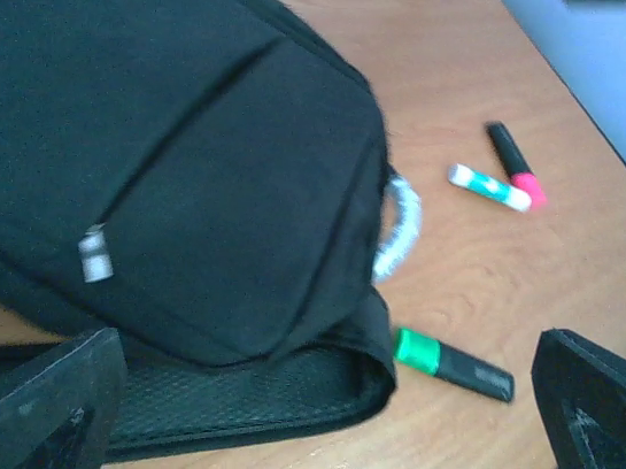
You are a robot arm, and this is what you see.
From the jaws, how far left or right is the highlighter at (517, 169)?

Looks like 20.1 cm right.

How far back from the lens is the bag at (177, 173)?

24.4 cm.

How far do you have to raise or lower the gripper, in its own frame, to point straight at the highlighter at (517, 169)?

It's 10.3 cm down.

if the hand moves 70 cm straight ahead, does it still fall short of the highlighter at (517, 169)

No

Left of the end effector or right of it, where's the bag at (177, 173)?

Pretty sure it's left.

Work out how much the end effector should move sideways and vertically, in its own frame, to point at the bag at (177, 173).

The gripper should go 8.2 cm left and 2.0 cm down.

